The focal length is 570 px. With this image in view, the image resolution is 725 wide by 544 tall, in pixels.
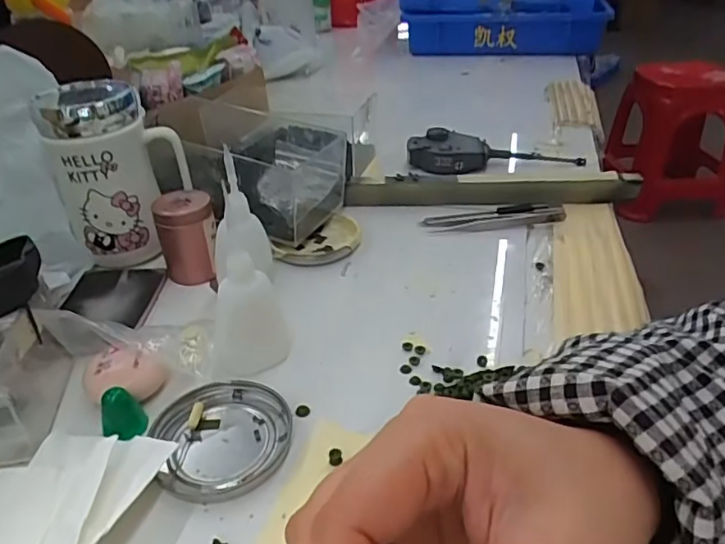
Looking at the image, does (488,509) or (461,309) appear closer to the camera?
(488,509)

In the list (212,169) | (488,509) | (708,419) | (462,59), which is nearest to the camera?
(488,509)

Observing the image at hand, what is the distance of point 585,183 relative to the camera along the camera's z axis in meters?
0.535

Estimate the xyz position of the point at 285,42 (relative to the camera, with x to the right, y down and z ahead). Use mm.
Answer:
(-127, -380, 947)

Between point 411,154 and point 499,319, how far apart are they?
0.279 metres

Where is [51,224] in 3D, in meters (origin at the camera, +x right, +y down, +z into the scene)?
(-0.253, -0.039, 0.466)

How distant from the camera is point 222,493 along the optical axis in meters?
0.296

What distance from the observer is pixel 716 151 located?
219.8cm

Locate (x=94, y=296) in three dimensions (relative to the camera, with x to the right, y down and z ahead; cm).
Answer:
(-20.9, 2.0, 44.6)

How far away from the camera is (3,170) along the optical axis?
463 millimetres

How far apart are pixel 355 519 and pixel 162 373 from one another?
9.28 inches

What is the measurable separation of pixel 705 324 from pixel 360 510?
252 mm

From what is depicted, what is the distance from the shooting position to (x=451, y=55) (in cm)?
109.3

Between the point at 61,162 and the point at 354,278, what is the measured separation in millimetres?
238

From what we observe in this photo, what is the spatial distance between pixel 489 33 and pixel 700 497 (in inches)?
39.33

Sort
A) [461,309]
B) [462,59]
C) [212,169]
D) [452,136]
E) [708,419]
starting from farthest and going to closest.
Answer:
1. [462,59]
2. [452,136]
3. [212,169]
4. [461,309]
5. [708,419]

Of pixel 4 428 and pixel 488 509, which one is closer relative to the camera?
pixel 488 509

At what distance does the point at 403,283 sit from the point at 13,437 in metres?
0.273

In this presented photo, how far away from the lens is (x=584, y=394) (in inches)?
7.40

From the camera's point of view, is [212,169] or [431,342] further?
[212,169]

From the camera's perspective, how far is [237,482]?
0.988 feet

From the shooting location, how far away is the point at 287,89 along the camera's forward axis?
1.018m

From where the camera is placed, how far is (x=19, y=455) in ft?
1.042
